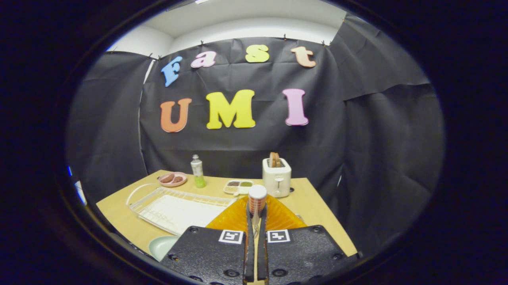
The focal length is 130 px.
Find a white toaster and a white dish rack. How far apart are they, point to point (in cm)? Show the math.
White toaster: at (276, 174), depth ~ 54.4 cm
White dish rack: at (173, 209), depth ~ 39.3 cm
Gap across the image ~ 47.6 cm
Depth gap = 54.4 - 39.3 = 15.1 cm
Distance = sqrt(gap across the image**2 + depth gap**2) = sqrt(47.6**2 + 15.1**2) = 49.9 cm
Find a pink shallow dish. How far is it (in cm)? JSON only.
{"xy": [180, 174], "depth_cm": 76.1}
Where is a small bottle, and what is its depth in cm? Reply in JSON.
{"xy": [196, 163], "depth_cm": 61.8}
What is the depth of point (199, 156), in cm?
84.4
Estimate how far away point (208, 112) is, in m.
0.80
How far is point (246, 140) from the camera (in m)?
0.82
